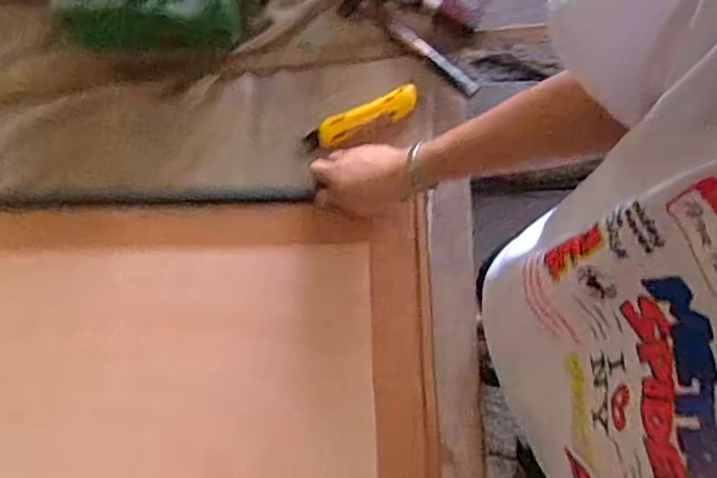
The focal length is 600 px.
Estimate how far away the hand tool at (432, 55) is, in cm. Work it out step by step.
Edges: (386, 22), (476, 94)
Real size parallel to the image plane ≈ 14.6 cm
Apparent size = √((476 − 386)² + (94 − 22)²) = 115 px
Depth = focal length × real size / apparent size = 600 × 14.6 / 115 = 76.2 cm
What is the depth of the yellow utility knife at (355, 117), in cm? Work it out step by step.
Edges: (303, 145), (418, 96)
Real size parallel to the image plane ≈ 15.3 cm
Apparent size = √((418 − 303)² + (145 − 96)²) = 125 px
Depth = focal length × real size / apparent size = 600 × 15.3 / 125 = 73.4 cm
